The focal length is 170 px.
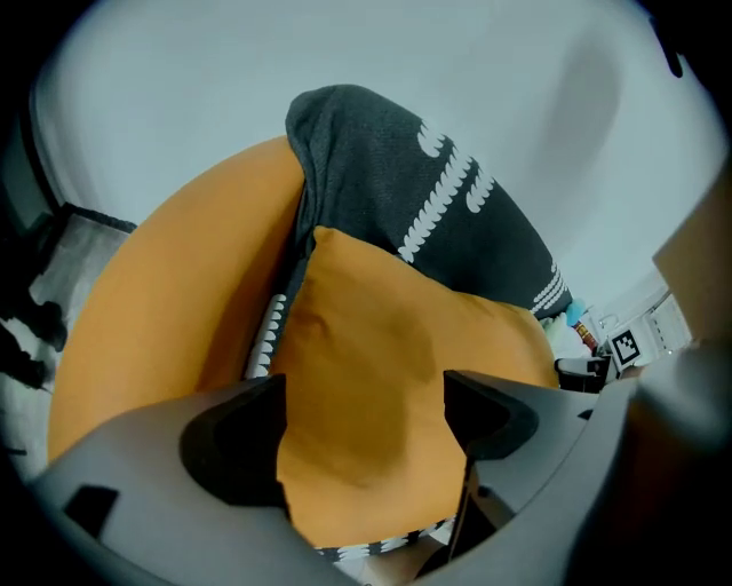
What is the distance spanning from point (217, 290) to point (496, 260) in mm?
497

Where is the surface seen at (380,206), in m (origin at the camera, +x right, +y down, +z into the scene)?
(0.021, -0.139, 0.262)

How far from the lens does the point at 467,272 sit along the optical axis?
37.1 cm

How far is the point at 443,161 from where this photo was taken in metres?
0.23

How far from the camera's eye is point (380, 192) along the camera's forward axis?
0.814 feet

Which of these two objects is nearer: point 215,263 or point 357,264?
point 215,263

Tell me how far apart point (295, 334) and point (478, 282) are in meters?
0.43

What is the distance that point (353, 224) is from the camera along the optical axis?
0.28 m

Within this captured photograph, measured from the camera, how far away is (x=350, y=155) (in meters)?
0.21

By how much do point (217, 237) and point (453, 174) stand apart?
32.9 cm

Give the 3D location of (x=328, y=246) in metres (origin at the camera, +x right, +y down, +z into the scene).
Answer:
(-0.047, -0.056, 0.207)

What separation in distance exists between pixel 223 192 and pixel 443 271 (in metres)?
0.39

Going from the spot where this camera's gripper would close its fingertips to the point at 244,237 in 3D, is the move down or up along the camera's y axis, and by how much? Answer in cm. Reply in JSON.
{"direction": "up", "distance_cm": 9.6}

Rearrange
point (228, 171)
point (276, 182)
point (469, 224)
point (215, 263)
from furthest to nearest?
point (469, 224) > point (276, 182) > point (228, 171) > point (215, 263)

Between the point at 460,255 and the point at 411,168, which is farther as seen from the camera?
the point at 460,255

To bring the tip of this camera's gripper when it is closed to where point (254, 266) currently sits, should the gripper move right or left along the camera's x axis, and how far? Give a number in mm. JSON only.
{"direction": "left", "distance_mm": 108}

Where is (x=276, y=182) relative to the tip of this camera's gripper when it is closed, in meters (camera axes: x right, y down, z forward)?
(-0.106, -0.172, 0.045)

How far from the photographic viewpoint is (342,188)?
0.774ft

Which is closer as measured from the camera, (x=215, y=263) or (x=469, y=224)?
(x=215, y=263)

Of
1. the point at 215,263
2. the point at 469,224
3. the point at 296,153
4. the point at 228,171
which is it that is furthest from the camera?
the point at 469,224

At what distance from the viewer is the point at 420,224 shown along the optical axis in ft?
0.96

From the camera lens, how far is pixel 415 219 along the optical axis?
0.931ft

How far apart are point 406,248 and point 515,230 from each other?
278 mm

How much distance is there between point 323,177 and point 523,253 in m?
0.50

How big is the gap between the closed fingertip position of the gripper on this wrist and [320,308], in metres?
0.09

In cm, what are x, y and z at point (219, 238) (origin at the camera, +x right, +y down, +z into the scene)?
(-10.3, -3.7, 9.6)

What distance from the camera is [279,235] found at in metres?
0.19
